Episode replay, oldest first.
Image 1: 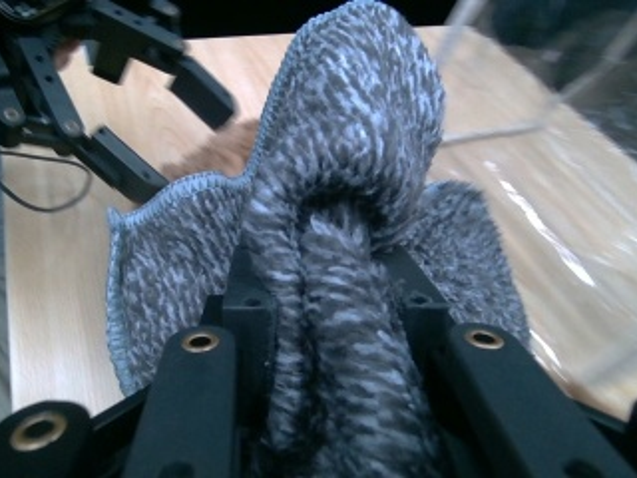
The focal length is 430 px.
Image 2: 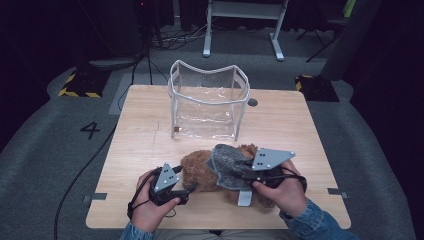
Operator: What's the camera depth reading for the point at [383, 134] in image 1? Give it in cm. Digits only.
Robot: 9.0
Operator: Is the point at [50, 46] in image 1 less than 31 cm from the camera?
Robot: yes
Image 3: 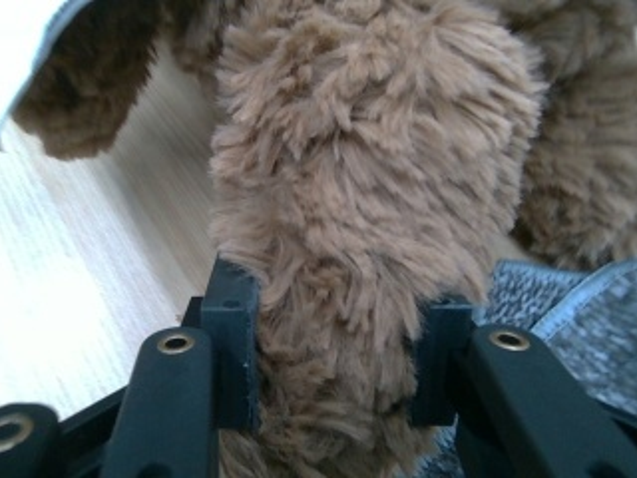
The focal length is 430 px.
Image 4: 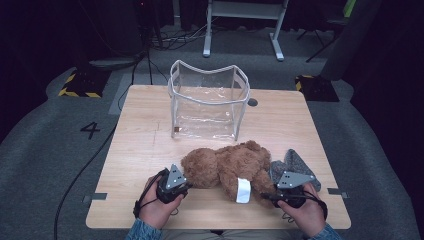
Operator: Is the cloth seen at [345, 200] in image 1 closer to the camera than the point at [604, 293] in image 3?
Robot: yes
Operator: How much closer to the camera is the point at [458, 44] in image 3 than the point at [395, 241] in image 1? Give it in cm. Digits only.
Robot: 2.1
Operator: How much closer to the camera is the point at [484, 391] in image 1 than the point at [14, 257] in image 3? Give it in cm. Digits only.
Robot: 7.9
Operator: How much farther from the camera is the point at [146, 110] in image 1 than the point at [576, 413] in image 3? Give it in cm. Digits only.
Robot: 31.8
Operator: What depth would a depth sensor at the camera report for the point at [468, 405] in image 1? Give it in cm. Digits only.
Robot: 6.5
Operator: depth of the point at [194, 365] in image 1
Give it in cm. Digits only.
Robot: 6.5
